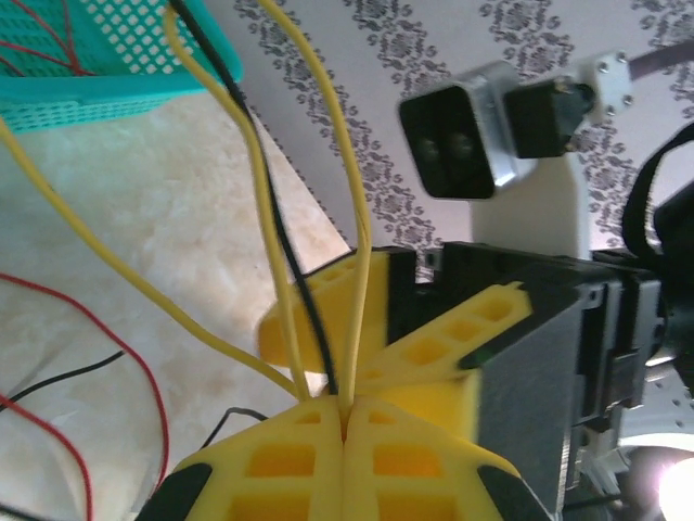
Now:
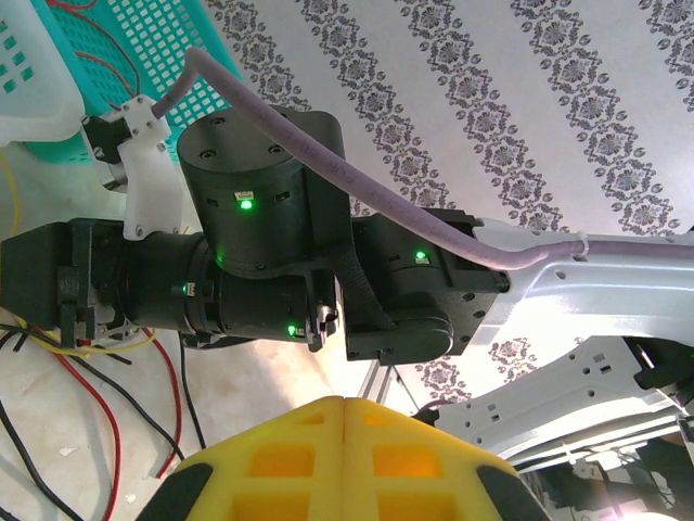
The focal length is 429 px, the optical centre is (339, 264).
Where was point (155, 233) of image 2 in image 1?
moved
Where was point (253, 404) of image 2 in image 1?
[254, 396]
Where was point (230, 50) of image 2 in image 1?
out of view
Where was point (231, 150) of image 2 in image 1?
moved
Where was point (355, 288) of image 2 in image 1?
moved
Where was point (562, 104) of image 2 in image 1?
out of view
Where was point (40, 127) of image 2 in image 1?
out of view
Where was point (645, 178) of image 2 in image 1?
out of view
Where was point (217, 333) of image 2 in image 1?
moved
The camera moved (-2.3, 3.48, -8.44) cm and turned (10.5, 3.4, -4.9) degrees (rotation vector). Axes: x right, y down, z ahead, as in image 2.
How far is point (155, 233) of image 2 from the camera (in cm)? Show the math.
Same point in image 1: it moved, so can't triangulate
Estimated depth ≈ 23.8 cm
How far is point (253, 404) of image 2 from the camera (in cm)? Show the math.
Same point in image 1: (254, 396)
Lens distortion: small
With the camera's turn undone = (254, 396) rotated by (-10.5, -3.4, 4.9) degrees = (204, 481)
Shift in y = 481 - 404 = 77 px
Pixels from centre = 481 - 264 = 217 px
Depth = (focal length * move down - pixels from centre * move ahead) / shift = (429 * 3.48 - 217 * (-8.44)) / 77 = (1492.92 - (-1831.48)) / 77 = 3324.4 / 77 = 43.2 cm
